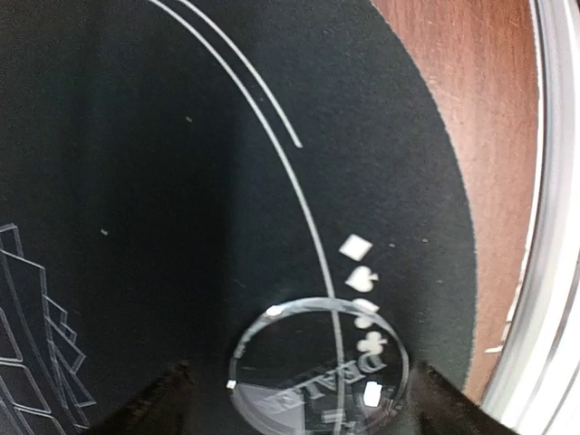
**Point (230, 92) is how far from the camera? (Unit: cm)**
8.5 centimeters.

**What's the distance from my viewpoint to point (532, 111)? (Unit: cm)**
8.3 centimeters.

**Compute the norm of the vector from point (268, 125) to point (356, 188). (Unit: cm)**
3.2 centimeters.

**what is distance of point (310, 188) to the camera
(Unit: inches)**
3.5 inches.

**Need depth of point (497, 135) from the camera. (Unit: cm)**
8.5 centimeters.

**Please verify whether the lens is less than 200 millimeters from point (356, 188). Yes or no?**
Yes.

